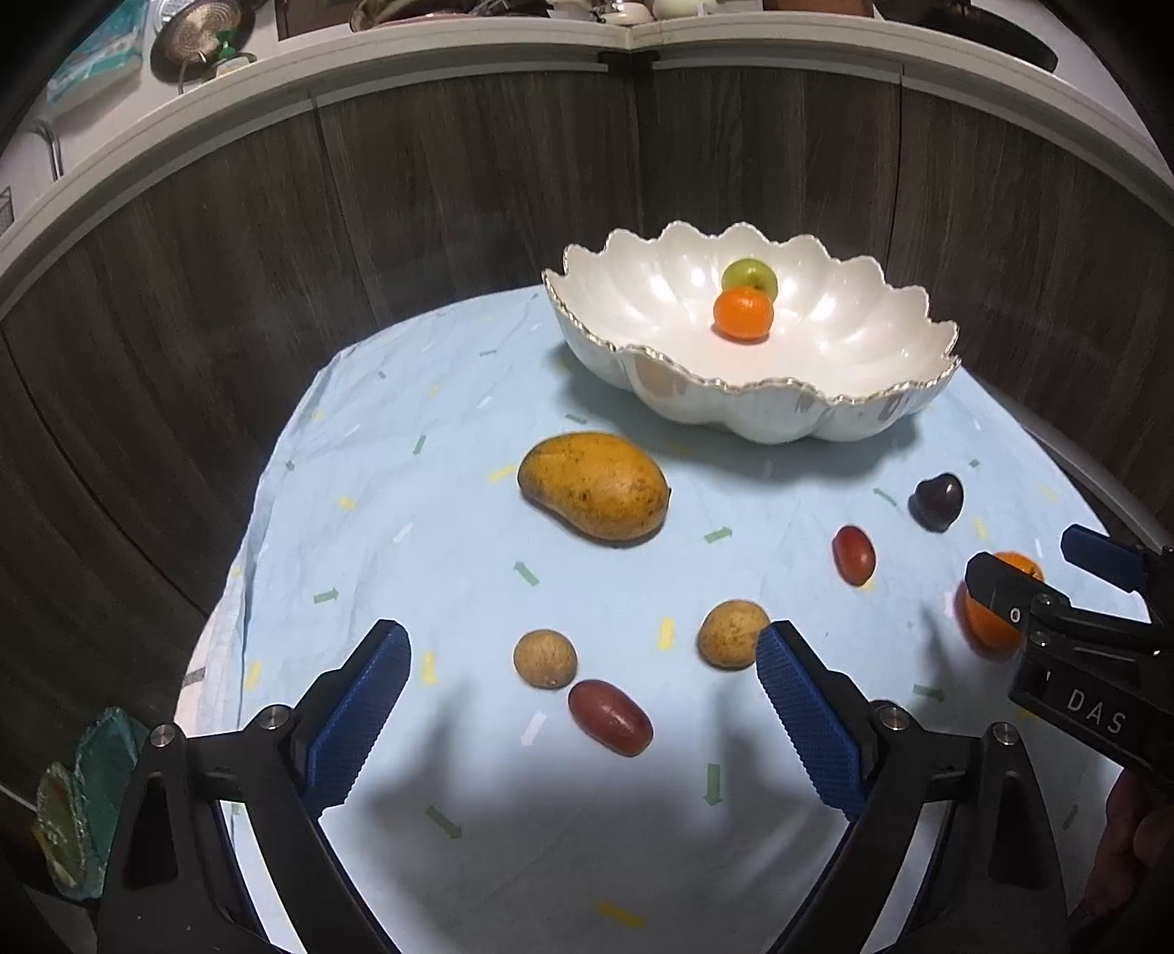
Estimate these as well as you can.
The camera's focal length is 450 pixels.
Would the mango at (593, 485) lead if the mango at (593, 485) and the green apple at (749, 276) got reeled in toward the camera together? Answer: yes
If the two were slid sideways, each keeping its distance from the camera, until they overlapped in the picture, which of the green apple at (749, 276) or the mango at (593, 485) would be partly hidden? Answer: the green apple
